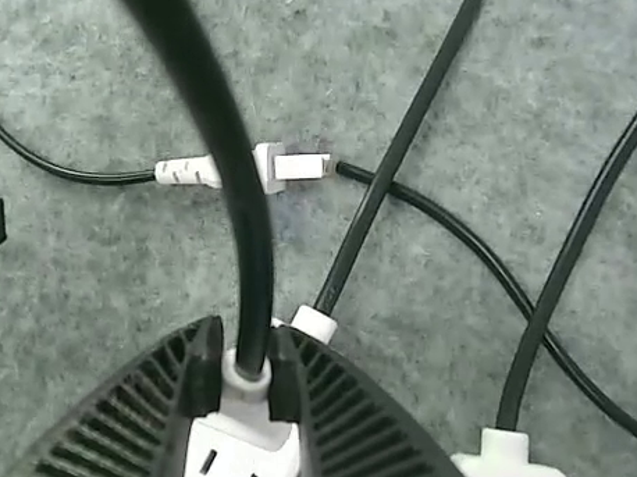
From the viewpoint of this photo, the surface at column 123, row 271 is 19.7 cm away.
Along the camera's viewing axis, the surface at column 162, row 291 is 19.5 cm out.
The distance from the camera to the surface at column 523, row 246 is 19.1 cm.
